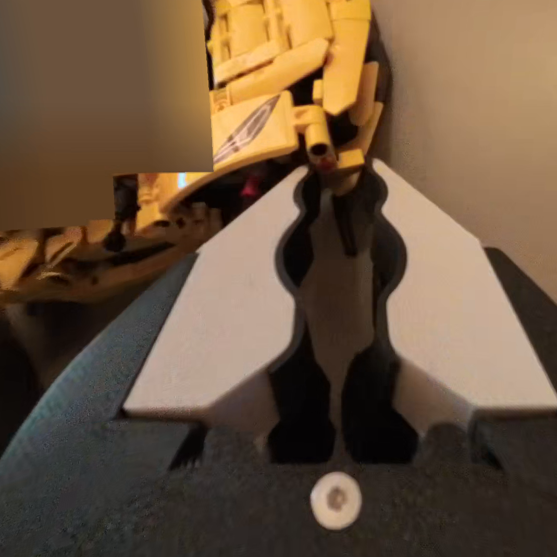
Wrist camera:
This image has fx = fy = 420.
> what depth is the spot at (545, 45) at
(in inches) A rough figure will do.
approximately 4 inches
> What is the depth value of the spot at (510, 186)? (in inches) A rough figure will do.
approximately 5 inches
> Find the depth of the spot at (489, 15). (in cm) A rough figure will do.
approximately 13 centimetres
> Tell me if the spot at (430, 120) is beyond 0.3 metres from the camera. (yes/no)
no
